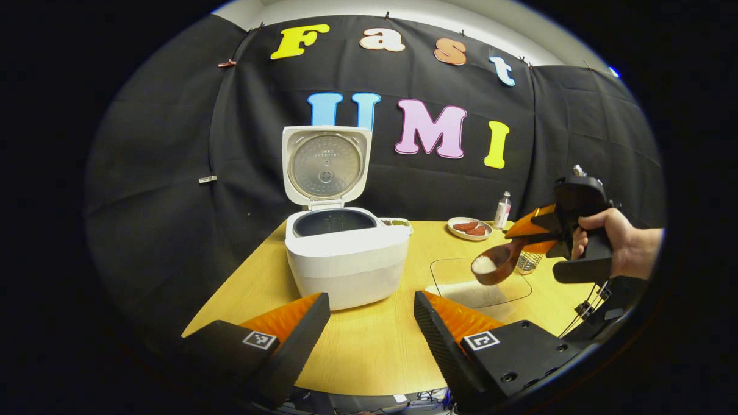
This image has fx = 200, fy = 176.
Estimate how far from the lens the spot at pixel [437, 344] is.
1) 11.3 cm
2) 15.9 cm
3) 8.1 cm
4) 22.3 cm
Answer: 3)
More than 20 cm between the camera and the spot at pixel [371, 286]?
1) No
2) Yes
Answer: 2)
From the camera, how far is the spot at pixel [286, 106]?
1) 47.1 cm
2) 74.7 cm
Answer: 2)
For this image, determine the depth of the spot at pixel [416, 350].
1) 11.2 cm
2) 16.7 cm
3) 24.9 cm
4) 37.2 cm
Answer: 3)
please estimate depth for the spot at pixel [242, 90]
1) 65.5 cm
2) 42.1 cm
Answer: 1)
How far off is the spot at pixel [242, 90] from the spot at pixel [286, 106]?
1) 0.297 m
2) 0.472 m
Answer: 1)
